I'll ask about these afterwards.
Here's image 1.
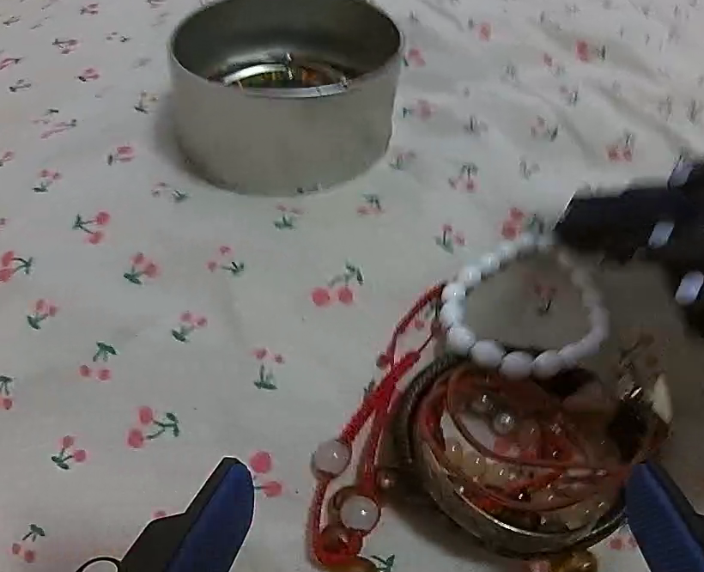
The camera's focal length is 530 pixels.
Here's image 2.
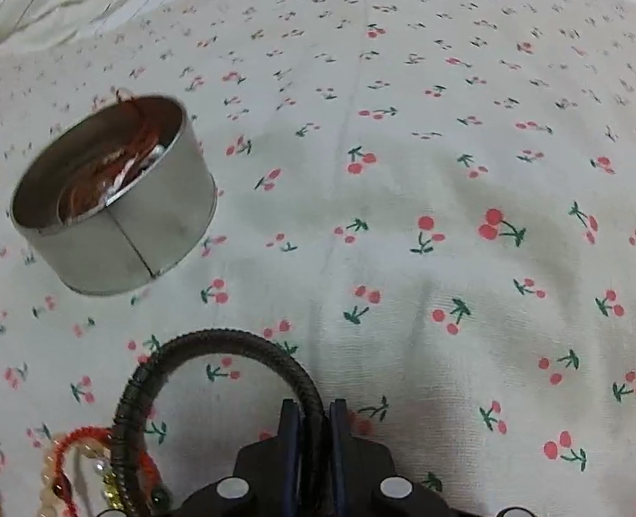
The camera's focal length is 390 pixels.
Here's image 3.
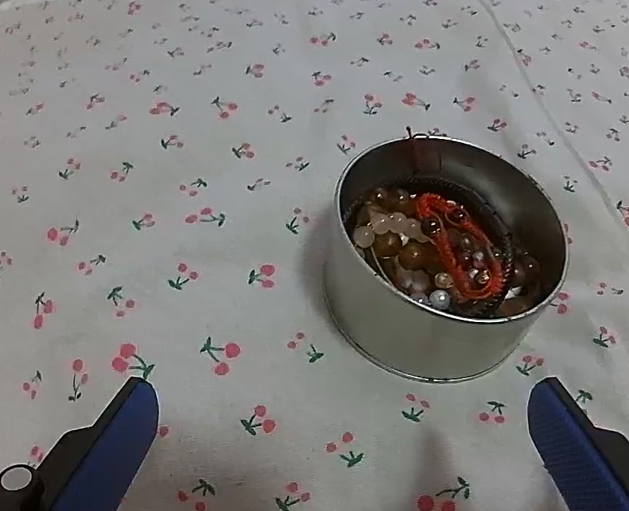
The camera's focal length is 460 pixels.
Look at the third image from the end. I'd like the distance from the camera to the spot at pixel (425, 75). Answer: 259 millimetres
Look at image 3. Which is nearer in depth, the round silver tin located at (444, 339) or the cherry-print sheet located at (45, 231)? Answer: the round silver tin
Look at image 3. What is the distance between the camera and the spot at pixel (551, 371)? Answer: 175 millimetres
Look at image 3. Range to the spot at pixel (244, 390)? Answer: 168 millimetres
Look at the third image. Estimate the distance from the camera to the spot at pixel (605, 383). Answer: 166 millimetres
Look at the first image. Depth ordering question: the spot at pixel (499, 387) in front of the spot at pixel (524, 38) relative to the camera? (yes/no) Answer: yes
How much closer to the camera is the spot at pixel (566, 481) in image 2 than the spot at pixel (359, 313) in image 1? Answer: 88 millimetres
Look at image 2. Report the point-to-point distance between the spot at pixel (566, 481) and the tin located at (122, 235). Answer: 184 millimetres
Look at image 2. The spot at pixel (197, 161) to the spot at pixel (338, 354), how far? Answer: 111 millimetres
